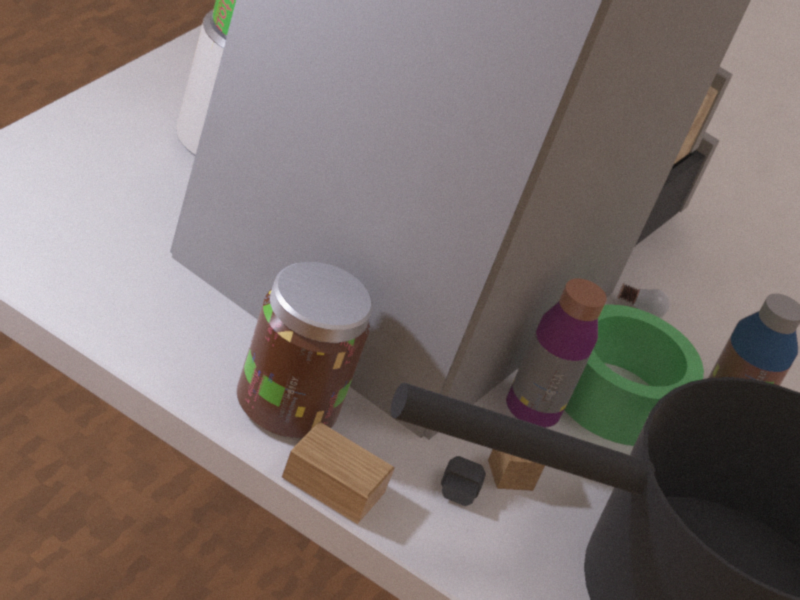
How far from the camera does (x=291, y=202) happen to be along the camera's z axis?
1188 millimetres

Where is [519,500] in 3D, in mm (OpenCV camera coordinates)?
(81, 137, 1184)

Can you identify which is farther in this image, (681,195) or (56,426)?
(56,426)

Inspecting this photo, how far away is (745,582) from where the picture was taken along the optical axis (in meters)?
1.019

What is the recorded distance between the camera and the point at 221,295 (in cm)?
126.0

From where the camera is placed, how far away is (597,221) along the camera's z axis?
124.0 cm

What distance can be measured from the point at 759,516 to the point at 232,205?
433 millimetres

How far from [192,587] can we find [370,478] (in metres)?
0.895

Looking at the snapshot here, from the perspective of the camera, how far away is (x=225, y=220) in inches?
48.44

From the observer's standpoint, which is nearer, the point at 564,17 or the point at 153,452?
the point at 564,17

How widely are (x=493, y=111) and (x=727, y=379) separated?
0.254m

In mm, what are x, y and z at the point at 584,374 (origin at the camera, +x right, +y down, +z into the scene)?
(133, 54, 1248)

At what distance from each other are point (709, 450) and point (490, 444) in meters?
0.235

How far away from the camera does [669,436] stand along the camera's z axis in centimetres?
117.6

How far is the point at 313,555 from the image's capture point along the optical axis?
205.2cm

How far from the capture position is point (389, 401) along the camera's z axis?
3.961ft

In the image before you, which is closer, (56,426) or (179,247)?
(179,247)
